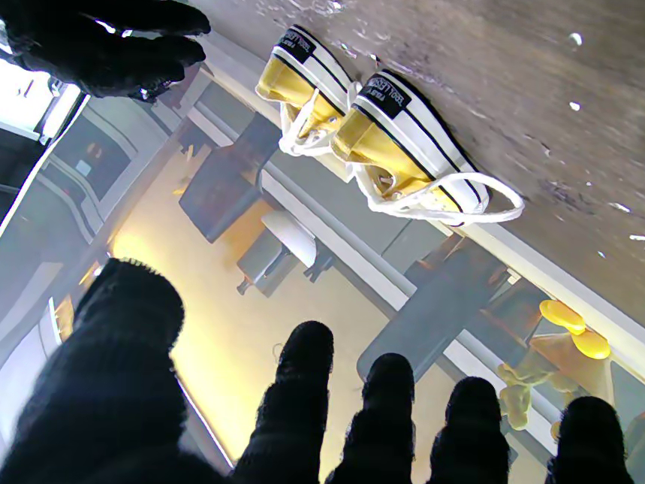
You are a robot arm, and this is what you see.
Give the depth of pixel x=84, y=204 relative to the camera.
1.038 m

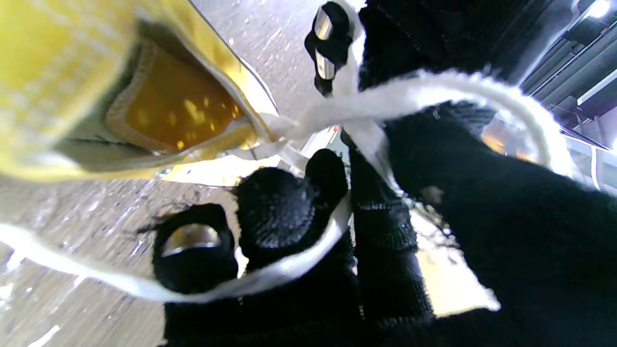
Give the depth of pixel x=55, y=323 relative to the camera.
0.151 m

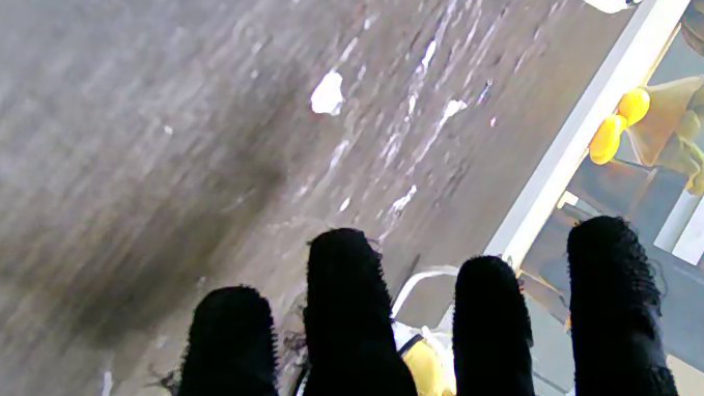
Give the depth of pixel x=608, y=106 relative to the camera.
0.558 m

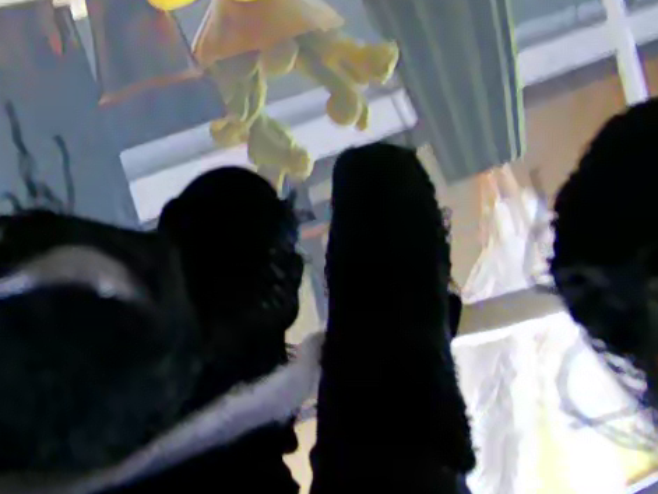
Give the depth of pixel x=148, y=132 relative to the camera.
0.461 m

